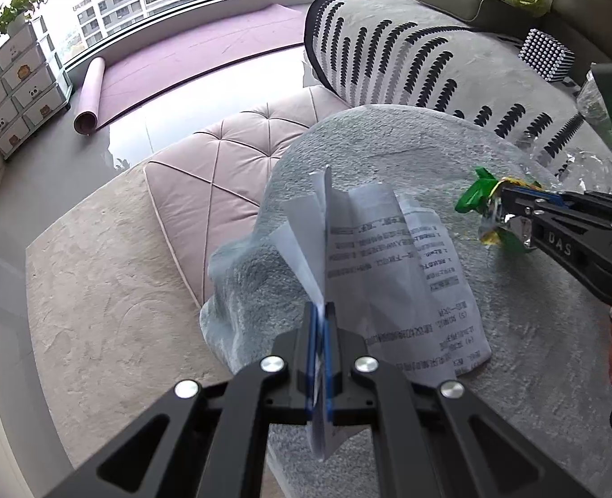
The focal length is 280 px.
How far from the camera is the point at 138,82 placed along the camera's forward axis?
1.095m

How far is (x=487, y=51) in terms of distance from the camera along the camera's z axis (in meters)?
0.396

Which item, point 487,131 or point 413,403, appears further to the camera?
point 487,131

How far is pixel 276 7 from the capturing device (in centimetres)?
159.7

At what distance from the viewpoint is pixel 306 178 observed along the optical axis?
24.8 cm

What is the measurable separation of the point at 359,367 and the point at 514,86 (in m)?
0.591

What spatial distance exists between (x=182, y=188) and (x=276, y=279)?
53.6 cm

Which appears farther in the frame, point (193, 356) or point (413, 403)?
point (193, 356)

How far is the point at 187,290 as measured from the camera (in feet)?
2.039

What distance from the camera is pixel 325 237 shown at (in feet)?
0.445

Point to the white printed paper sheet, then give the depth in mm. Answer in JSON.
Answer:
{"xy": [390, 274], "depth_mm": 155}

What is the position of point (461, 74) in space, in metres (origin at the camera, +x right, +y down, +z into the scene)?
(0.304, -0.344, 0.397)

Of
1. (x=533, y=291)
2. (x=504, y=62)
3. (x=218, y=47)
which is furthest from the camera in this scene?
(x=218, y=47)

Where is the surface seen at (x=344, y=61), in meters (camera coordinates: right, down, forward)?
(0.104, -0.531, 0.645)

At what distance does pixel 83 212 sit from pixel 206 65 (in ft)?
3.051

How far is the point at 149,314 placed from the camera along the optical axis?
0.594 metres

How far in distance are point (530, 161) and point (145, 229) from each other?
88.6 centimetres

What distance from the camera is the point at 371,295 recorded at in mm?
153
